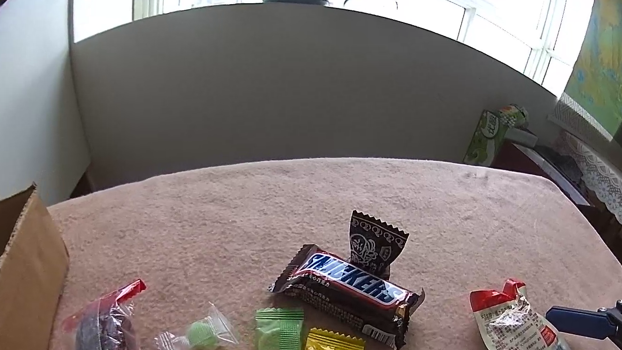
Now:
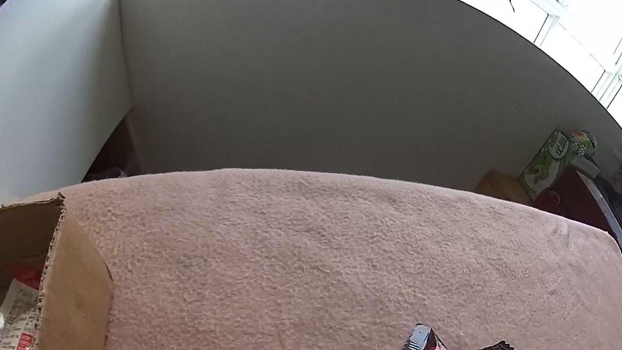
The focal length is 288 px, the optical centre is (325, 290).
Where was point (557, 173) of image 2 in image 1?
[494, 151]
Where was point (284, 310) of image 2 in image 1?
[189, 251]
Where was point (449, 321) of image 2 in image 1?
[338, 241]
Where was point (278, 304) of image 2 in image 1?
[184, 248]
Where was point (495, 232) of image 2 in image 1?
[393, 180]
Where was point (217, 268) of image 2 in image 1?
[142, 234]
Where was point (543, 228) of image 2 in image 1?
[453, 173]
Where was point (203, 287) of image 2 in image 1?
[131, 246]
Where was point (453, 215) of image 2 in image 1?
[346, 173]
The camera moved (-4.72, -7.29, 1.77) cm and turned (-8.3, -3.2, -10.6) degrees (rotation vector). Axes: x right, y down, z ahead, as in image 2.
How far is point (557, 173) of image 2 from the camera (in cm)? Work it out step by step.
In image 1: (494, 151)
Lens distortion: too large to triangulate
Depth ~ 59.1 cm
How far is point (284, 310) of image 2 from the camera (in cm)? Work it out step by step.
In image 1: (189, 251)
Lens distortion: too large to triangulate
Depth ~ 14.5 cm
